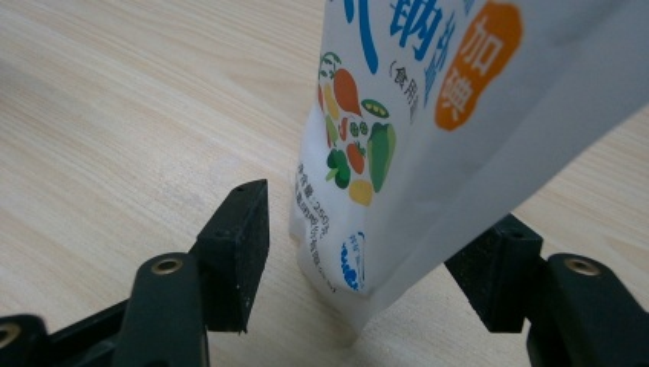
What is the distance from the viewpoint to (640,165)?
22.5cm

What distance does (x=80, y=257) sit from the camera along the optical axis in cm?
13.5

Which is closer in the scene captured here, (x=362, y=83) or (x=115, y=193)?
(x=362, y=83)

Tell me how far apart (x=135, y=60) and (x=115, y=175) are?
9.3 cm

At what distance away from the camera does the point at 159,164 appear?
6.54 inches

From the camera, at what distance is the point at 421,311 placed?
0.468ft

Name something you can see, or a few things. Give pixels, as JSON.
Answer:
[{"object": "bag", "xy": [427, 115]}]

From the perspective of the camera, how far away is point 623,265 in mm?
171

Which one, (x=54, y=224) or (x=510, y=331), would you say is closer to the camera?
(x=510, y=331)

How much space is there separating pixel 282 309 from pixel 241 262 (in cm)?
7.0

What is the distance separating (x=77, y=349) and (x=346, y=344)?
0.094 metres

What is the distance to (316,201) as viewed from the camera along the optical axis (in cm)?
12.7

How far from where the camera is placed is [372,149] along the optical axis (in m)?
0.076

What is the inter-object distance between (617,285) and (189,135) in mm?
180

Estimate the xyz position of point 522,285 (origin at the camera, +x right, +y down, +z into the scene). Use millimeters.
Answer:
(44, 22, 72)

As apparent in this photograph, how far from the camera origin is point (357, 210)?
0.346 feet

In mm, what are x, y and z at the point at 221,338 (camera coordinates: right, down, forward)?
(-39, 59, 125)

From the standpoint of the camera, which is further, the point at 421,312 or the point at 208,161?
the point at 208,161
